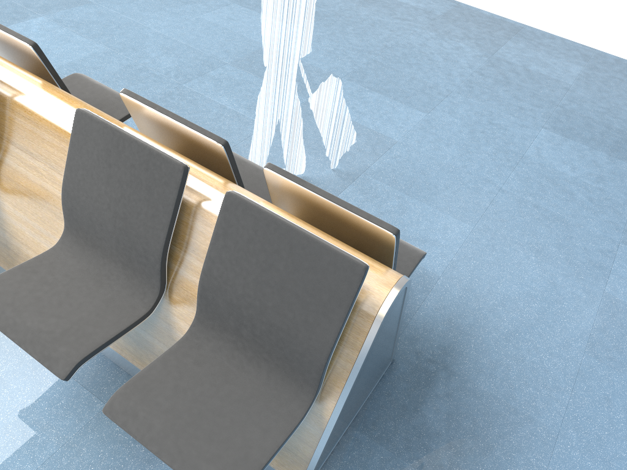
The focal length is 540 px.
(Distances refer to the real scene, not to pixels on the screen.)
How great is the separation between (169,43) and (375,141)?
1873 millimetres

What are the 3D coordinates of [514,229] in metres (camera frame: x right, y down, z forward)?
(1.15, -0.03, 3.13)

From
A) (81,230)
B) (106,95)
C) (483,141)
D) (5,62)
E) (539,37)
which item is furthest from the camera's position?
(539,37)

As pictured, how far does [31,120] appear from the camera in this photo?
80.4 inches

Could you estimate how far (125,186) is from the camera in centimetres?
180

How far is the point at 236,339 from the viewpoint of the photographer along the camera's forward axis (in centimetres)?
177

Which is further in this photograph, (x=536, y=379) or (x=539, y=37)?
(x=539, y=37)

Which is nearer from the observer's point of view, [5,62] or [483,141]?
[5,62]

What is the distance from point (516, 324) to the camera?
8.51 feet

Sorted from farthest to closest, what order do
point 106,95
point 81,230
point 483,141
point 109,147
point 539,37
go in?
point 539,37 > point 483,141 > point 106,95 > point 81,230 > point 109,147

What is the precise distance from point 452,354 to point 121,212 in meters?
1.52

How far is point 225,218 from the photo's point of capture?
5.39 feet

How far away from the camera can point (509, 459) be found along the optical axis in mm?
2078

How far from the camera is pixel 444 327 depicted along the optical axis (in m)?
2.52

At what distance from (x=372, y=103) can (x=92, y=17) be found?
2.40 meters

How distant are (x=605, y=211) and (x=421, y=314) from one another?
64.5 inches

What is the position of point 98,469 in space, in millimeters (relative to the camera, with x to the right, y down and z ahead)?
(-730, 799, 1847)

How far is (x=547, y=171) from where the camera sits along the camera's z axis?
3.64 m

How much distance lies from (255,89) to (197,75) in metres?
0.43

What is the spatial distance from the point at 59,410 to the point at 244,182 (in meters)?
1.17

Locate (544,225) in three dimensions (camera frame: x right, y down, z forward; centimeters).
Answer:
(135, -6, 319)

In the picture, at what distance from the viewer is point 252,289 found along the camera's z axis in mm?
1648
